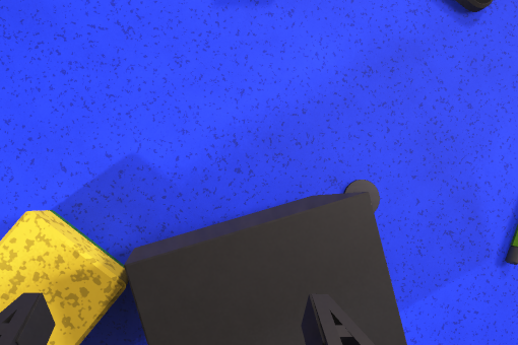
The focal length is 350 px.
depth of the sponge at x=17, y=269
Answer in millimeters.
Close to 164 mm.
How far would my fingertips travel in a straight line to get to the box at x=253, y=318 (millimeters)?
Approximately 63 mm.
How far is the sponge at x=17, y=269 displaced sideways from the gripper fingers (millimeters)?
About 82 mm to the left.
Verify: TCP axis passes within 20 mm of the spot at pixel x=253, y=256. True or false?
False.
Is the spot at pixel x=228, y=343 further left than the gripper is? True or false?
False.
